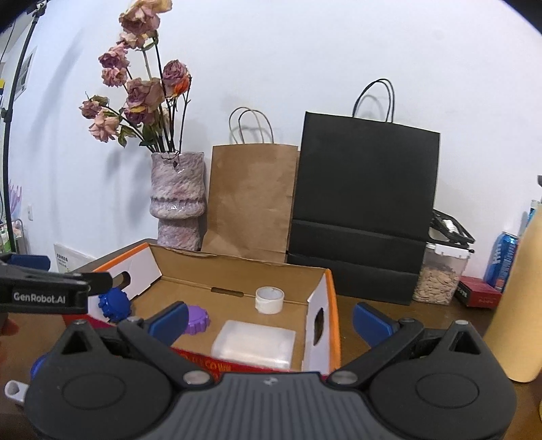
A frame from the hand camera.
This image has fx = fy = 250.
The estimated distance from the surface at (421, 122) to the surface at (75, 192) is 118.5 centimetres.
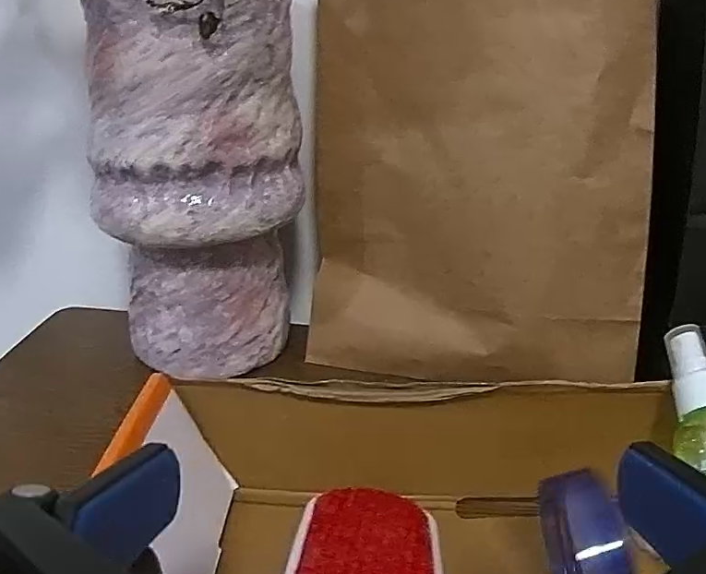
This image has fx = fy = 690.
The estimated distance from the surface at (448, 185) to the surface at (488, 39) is 8.9 centimetres.
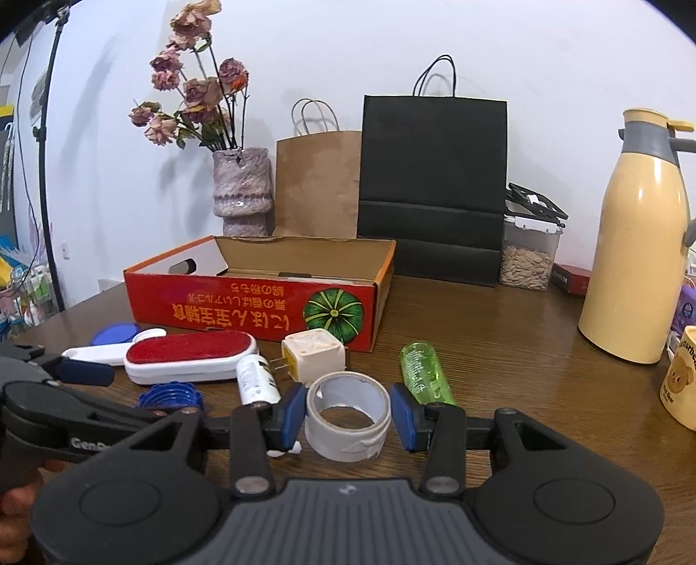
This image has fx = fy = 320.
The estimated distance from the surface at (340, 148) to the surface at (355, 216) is 14.2 centimetres.
